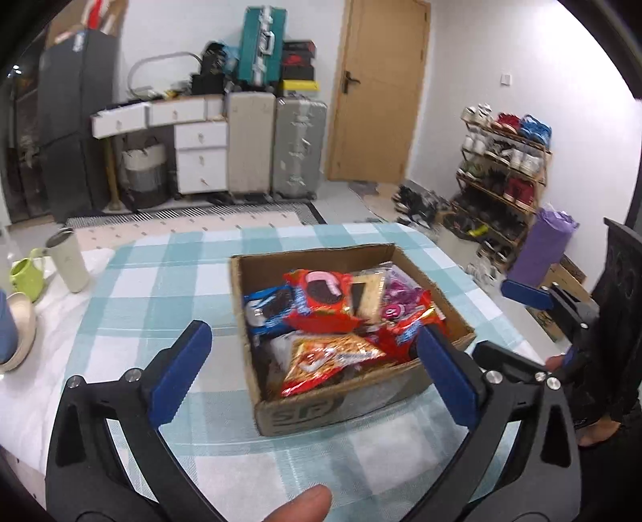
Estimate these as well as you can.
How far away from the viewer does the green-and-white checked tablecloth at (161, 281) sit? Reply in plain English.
The camera is separated from the green-and-white checked tablecloth at (161, 281) by 41.6 centimeters.
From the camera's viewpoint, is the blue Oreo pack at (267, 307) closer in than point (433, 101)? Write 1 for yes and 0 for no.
1
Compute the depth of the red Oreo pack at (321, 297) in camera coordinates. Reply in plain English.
The estimated depth of the red Oreo pack at (321, 297) from the camera is 23.4 centimeters.
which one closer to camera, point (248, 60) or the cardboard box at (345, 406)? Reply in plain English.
Depth-wise, of point (248, 60) and the cardboard box at (345, 406), the nearer is the cardboard box at (345, 406).
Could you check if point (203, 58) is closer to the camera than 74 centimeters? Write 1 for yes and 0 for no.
0
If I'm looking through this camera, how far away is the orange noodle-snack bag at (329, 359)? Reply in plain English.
The orange noodle-snack bag at (329, 359) appears at a camera distance of 19.1 centimeters.
